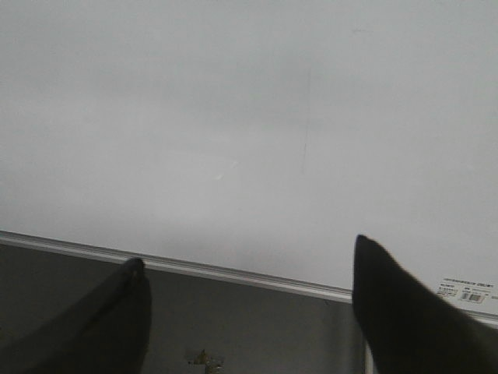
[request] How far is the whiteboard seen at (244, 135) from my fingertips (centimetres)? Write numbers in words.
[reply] twenty-one centimetres
